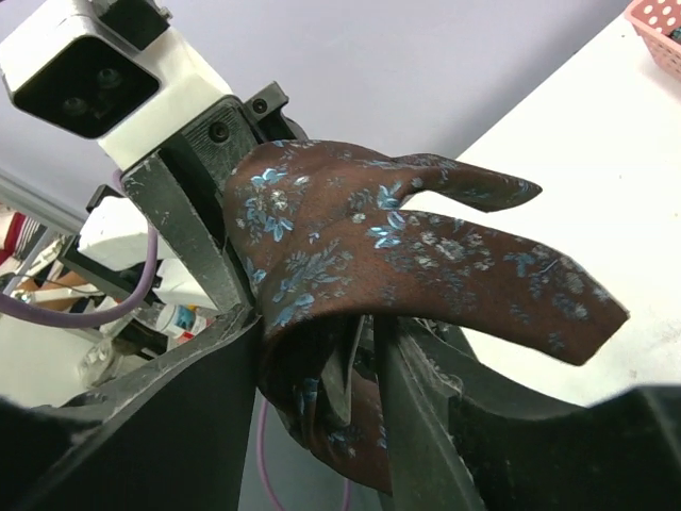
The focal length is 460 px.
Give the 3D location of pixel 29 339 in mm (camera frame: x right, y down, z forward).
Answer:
(-1635, 439, 2351)

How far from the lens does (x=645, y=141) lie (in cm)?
51.9

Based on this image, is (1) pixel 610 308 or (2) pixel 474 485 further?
(1) pixel 610 308

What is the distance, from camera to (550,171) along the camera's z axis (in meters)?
0.587

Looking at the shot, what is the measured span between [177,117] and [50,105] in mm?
44

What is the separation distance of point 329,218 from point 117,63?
0.325ft

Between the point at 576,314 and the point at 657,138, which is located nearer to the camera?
the point at 576,314

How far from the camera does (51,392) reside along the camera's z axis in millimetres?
2266

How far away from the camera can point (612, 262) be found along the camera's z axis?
0.475 m

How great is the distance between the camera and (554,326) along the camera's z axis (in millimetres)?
109

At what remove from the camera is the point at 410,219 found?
0.121 metres

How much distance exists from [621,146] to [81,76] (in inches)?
22.13

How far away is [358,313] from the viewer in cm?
11.5

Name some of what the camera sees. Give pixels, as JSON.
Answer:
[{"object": "tie", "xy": [388, 245]}]

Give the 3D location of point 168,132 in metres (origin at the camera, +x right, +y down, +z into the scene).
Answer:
(-0.068, -0.049, 0.180)

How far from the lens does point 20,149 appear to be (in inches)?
23.32

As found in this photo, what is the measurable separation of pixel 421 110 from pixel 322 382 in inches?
24.85

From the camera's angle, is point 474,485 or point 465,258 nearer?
point 474,485
